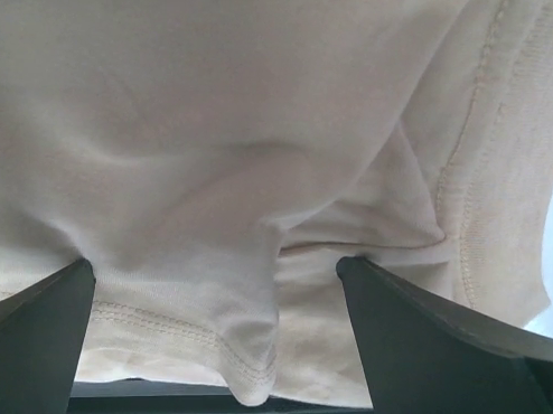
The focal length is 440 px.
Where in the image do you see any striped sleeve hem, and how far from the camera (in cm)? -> The camera can't see the striped sleeve hem from here.
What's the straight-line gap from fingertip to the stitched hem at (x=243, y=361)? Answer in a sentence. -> The distance from the fingertips to the stitched hem at (x=243, y=361) is 3.9 centimeters.
